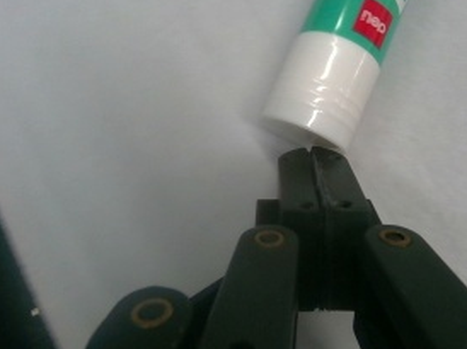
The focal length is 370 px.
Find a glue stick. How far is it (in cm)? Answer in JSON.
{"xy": [341, 48], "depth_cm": 10.2}
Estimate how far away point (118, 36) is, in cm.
12.9
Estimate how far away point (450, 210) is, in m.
0.11
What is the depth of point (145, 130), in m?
0.12
